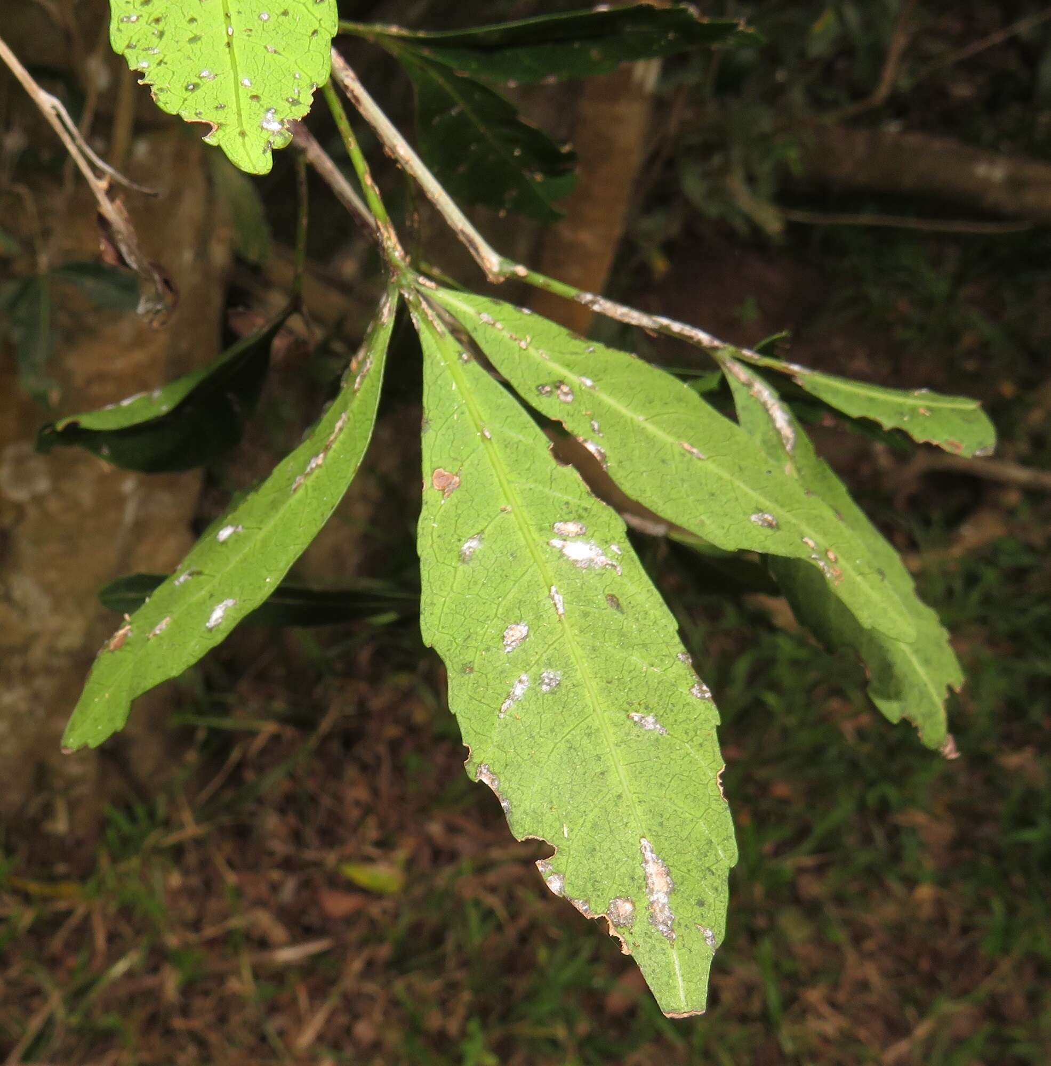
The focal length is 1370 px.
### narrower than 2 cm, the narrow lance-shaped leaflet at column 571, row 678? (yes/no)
No.

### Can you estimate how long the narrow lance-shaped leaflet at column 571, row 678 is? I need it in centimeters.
11.0

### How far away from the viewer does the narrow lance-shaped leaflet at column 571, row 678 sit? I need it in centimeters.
20.0

